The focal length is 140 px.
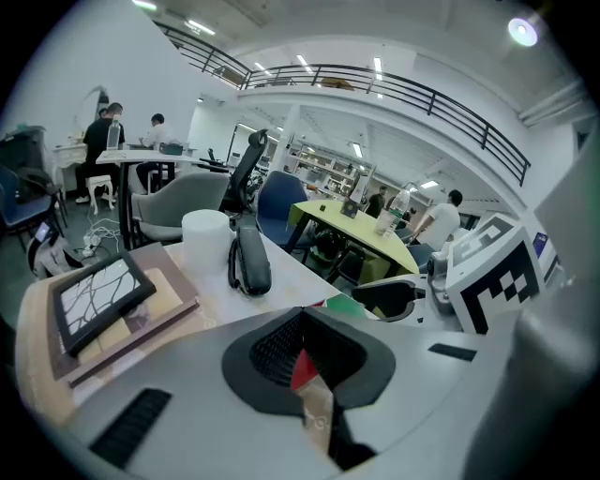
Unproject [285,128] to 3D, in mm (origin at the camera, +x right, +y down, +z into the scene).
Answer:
(-362, -2513, 2732)

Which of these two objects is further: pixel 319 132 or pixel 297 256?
pixel 319 132

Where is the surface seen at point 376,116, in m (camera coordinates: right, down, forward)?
(1.372, -2.242, 1.918)

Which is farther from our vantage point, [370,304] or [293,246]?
[293,246]

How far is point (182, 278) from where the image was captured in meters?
0.175

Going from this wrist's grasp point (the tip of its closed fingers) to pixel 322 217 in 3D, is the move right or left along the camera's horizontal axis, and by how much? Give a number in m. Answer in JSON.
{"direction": "right", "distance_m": 0.088}

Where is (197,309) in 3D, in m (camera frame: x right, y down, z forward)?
(-0.158, 0.108, 0.173)

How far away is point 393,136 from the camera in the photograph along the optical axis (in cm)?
236.9

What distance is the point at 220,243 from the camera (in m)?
0.233

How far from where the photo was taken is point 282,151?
2.897m

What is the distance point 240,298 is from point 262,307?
40 mm

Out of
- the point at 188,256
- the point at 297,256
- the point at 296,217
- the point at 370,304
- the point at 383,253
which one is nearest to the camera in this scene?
the point at 370,304

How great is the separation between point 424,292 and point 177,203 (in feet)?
2.298

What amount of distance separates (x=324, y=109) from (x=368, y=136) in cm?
131.0

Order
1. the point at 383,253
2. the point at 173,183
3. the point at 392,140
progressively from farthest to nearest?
the point at 392,140 → the point at 383,253 → the point at 173,183

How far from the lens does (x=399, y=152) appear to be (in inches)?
114.22

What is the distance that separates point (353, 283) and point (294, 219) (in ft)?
1.723

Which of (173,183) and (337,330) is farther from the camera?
(173,183)

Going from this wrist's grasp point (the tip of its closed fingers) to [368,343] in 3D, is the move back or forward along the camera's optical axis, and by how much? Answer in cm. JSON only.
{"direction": "back", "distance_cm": 5.5}

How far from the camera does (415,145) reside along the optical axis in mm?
2140

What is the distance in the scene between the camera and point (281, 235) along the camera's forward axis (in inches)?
38.05

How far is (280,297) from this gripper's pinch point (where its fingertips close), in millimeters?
168

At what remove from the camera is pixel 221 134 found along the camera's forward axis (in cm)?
375.4

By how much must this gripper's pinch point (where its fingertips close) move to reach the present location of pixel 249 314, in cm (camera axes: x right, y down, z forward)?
(-9.1, 6.9, 9.6)

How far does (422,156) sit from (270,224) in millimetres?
3827

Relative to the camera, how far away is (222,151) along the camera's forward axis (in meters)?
4.151

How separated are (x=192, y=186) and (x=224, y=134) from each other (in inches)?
208.45
